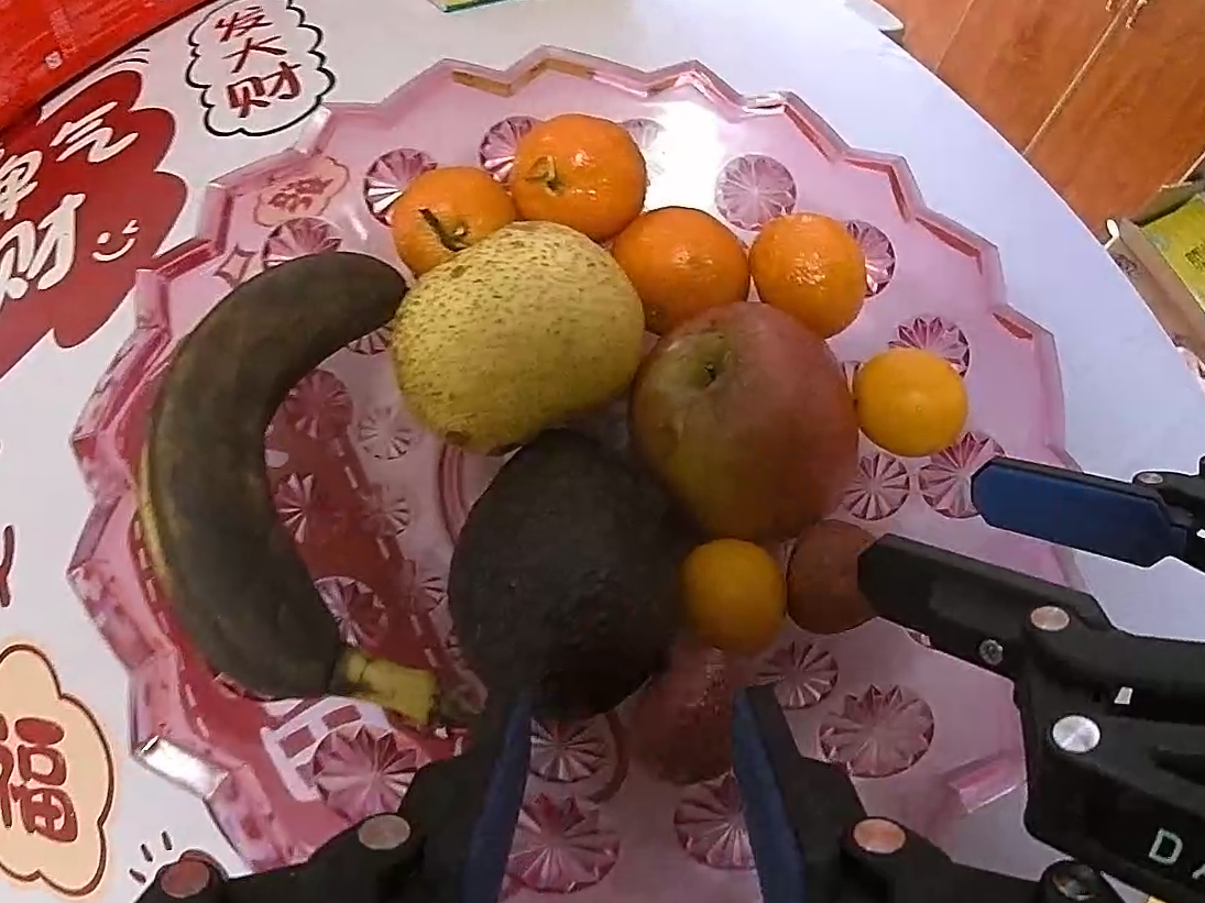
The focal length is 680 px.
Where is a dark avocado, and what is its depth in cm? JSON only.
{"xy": [566, 562], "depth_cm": 15.1}
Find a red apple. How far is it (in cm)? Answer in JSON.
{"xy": [742, 419], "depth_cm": 16.5}
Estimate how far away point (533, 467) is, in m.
0.168
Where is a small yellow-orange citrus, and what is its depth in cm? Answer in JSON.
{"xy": [733, 595], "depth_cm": 16.6}
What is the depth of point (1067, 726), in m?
0.074
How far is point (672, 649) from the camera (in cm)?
15.9
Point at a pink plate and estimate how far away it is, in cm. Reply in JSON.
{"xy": [945, 760], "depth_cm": 14.0}
